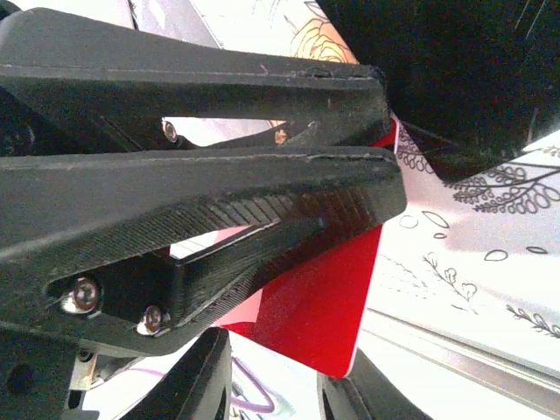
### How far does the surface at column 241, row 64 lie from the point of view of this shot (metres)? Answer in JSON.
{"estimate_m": 0.071}

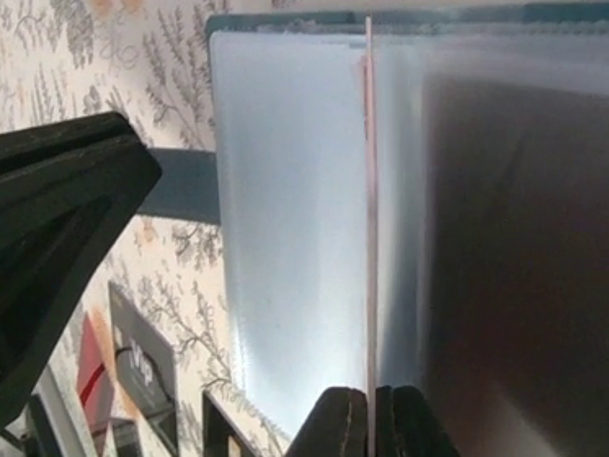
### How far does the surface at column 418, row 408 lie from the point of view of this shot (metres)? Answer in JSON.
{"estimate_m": 0.083}

